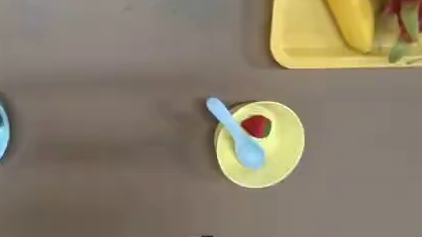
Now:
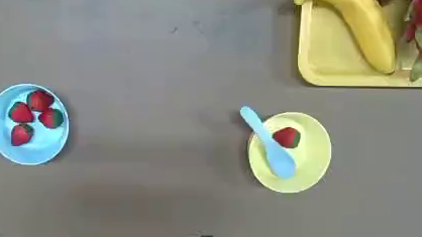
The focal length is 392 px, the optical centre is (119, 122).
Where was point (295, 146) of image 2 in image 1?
[265, 136]
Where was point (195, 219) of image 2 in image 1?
[158, 218]
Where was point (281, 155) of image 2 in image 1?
[250, 147]
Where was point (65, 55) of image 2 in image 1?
out of view
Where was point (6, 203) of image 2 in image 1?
out of view
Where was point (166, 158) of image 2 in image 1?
[124, 156]
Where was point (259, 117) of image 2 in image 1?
[227, 108]
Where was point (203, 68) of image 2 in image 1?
[163, 51]
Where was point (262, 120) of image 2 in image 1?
[231, 111]
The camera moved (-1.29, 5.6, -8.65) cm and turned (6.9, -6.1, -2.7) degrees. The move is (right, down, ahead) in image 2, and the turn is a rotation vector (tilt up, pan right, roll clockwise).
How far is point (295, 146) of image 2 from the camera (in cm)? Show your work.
Match in image 1: (265, 136)
Lens distortion: small
Corrected for the turn = (265, 136) rotated by (-6.9, 6.1, 2.7) degrees = (315, 194)
Shift in y = 194 - 146 = 48 px
Pixels from centre = 194 - 122 = 72 px
Depth = (focal length * move down - pixels from centre * move ahead) / shift = (392 * 5.6 - 72 * (-8.65)) / 48 = (2195.2 - (-622.8)) / 48 = 2818 / 48 = 58.7 cm
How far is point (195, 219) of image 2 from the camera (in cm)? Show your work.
Match in image 1: (158, 218)
Lens distortion: small
Corrected for the turn = (158, 218) rotated by (-6.9, 6.1, 2.7) degrees = (197, 275)
Shift in y = 275 - 219 = 56 px
Pixels from centre = 275 - 122 = 153 px
Depth = (focal length * move down - pixels from centre * move ahead) / shift = (392 * 5.6 - 153 * (-8.65)) / 56 = (2195.2 - (-1323.45)) / 56 = 3518.65 / 56 = 62.8 cm
